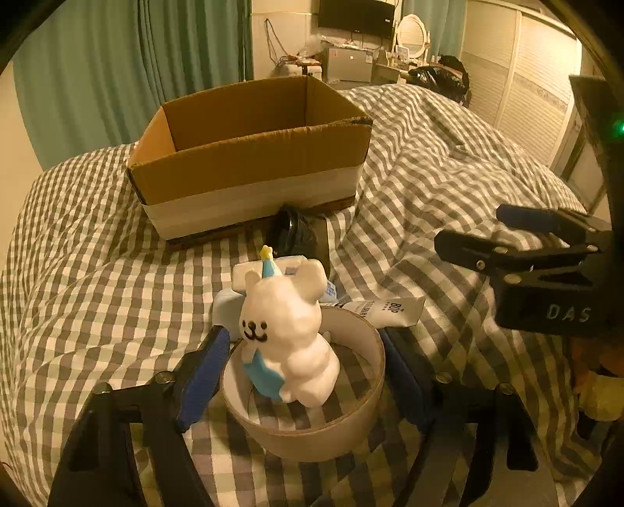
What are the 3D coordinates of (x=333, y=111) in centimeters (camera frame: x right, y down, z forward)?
(3.8, -18.6, 24.3)

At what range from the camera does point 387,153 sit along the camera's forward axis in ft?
0.980

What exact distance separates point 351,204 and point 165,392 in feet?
0.853

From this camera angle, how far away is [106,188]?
291mm

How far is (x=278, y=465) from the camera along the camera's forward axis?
0.089 metres

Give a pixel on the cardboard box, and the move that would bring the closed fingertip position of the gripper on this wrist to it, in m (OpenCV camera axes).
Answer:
(249,167), offset (-0.042, -0.116, 0.050)

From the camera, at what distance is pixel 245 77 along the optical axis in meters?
1.608

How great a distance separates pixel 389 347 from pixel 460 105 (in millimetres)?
545

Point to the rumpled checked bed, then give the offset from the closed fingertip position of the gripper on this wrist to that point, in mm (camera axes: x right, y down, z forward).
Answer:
[97,293], offset (-174, -13, 18)

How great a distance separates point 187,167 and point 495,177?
32.8 centimetres

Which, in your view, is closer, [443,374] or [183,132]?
[443,374]

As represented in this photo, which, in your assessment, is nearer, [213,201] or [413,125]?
[213,201]

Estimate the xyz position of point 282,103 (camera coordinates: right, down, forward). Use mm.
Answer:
(-29, -245, 298)

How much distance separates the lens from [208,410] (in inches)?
4.14

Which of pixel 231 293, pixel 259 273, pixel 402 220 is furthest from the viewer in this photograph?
pixel 402 220

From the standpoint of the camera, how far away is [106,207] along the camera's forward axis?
0.248 metres

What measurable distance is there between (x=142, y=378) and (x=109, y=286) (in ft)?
0.325

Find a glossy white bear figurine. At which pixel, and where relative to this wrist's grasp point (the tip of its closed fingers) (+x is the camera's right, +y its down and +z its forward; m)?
(288, 332), offset (-0.005, -0.007, -0.031)

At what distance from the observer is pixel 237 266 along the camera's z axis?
15.9 centimetres

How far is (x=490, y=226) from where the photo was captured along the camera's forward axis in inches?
5.95

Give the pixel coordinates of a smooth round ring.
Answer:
(314, 432)
